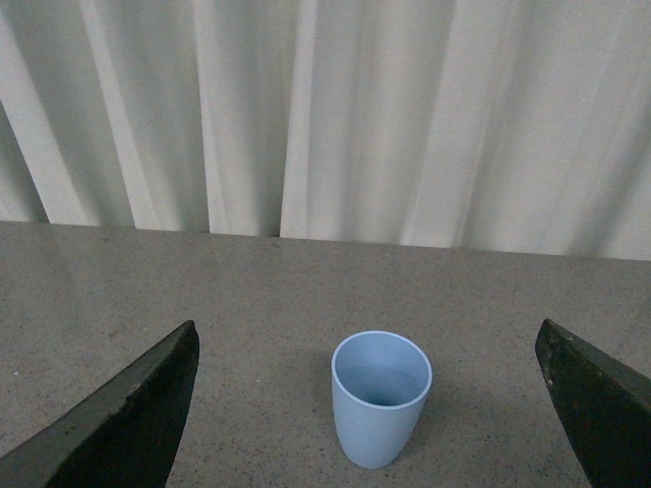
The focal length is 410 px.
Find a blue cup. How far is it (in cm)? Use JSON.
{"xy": [382, 376], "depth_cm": 37.6}
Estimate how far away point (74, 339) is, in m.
0.479
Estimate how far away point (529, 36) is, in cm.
50.8
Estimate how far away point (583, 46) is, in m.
0.495
